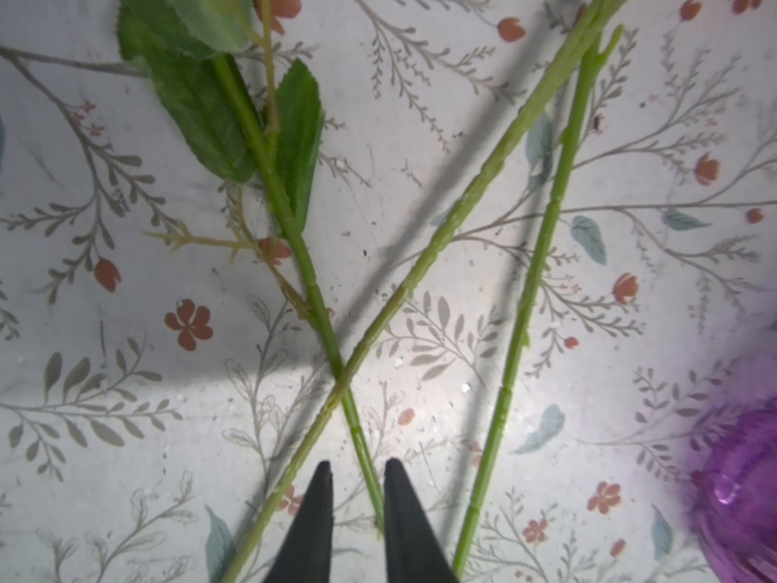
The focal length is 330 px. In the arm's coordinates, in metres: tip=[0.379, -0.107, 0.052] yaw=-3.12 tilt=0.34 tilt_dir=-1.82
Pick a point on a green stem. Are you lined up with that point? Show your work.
Green stem: at (592, 61)
Going straight down, the gripper lands at: (346, 415)
Offset right in the image ≈ 0.090 m
Offset up in the image ≈ 0.123 m
Image right, in the arm's axes = (cos(yaw), sin(yaw)) = (cos(-3.12), sin(-3.12)) = (-1.000, -0.022)
Image up, in the arm's axes = (-sin(yaw), cos(yaw)) = (0.022, -1.000)
Move = offset right × image right + offset up × image up = 0.090 × (-1.000, -0.022) + 0.123 × (0.022, -1.000) = (-0.087, -0.125) m
Target = tip + move = (0.379, -0.107) + (-0.087, -0.125) = (0.292, -0.232) m
Length of the move = √((-0.087)² + (-0.125)²) = 0.152 m
Lined up (within 0.02 m)? 0.152 ≥ 0.02, so no
